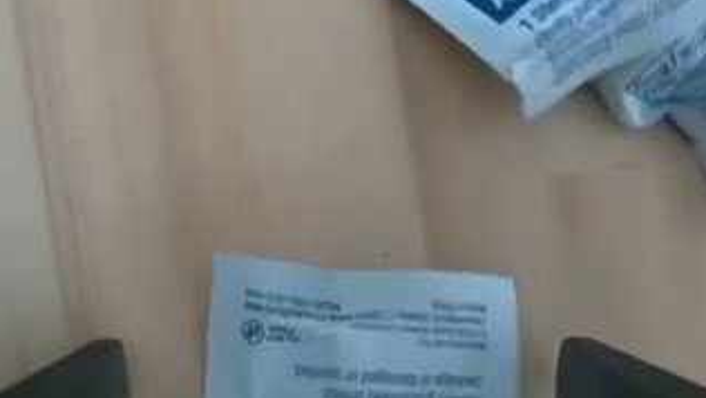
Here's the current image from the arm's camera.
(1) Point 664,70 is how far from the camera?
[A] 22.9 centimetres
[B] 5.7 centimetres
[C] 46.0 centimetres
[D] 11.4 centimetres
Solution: D
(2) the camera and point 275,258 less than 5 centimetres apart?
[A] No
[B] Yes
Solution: A
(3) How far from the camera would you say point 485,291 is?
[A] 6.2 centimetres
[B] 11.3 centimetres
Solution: B
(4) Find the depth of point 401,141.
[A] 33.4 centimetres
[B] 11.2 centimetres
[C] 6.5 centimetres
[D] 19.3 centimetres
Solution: B
